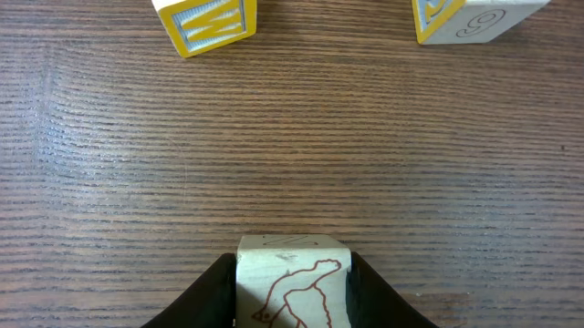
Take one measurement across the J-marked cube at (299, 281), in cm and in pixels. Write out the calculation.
Real span ≈ 2.8 cm
Edges: (236, 281), (345, 281)
Span in pixels = 345 - 236 = 109 px
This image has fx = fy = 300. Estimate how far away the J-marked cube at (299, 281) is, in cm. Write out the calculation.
Depth = focal length · real span / span in pixels = 300 · 2.8 / 109 = 7.7 cm
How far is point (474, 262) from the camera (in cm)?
11.3
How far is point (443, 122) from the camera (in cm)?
11.8
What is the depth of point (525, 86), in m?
0.123
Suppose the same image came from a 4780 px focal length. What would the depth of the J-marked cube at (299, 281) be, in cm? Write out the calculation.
Depth = focal length · real span / span in pixels = 4780 · 2.8 / 109 = 122.8 cm
